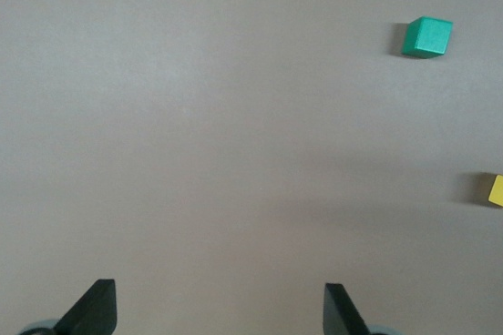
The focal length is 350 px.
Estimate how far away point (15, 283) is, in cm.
68.0
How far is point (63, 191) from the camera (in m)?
0.646
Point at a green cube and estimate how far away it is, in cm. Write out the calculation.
Position in the image: (428, 33)
Edges: (405, 33), (447, 42)
Size in the image = √((447 − 405)² + (42 − 33)²) = 43 px
Actual size ≈ 6.5 cm
Depth = focal length × actual size ÷ size in the image = 350 × 6.5 ÷ 43 = 52.9 cm
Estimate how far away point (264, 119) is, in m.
0.615
